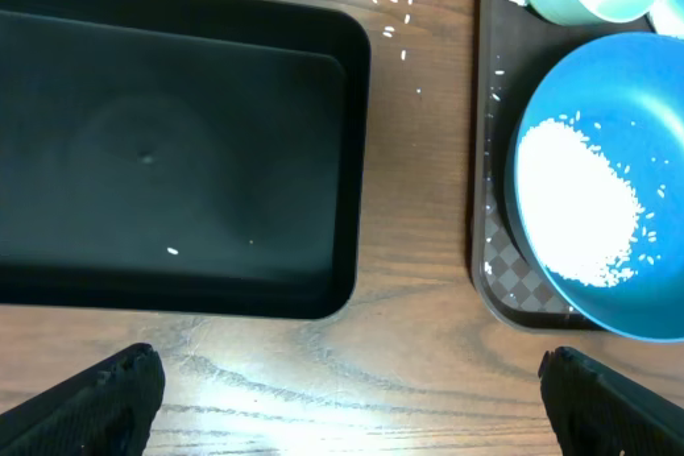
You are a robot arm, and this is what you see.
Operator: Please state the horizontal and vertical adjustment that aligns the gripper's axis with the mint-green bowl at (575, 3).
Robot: 14.3cm to the right and 7.7cm up
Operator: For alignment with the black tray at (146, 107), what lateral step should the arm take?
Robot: 12.9cm to the left
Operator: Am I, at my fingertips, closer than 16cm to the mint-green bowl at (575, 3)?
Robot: No
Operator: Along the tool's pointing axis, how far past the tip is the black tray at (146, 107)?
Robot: About 20.2cm
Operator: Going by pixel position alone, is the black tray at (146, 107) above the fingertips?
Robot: Yes
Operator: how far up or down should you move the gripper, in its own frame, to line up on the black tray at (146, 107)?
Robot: 1.8cm up
